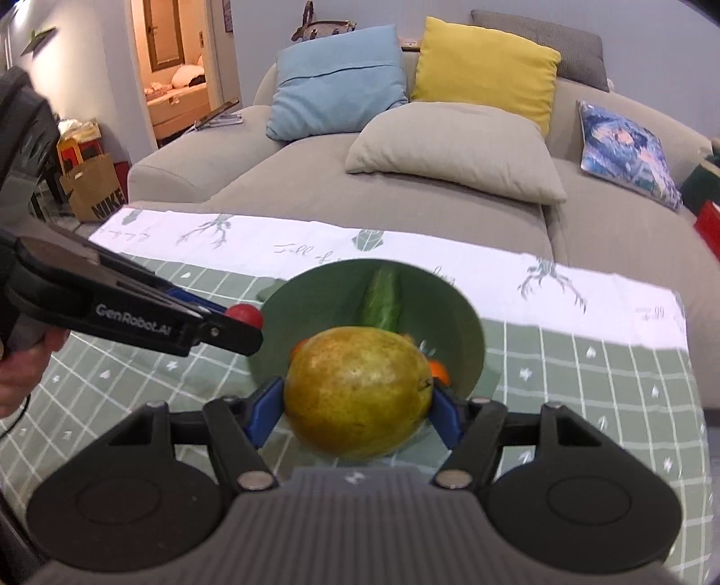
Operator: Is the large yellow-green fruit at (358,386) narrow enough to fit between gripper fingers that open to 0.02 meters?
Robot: No.
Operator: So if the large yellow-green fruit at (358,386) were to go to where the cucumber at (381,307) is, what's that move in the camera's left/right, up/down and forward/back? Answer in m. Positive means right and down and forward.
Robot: [+0.023, -0.024, +0.198]
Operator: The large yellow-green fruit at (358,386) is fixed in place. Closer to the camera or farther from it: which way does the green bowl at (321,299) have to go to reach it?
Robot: closer
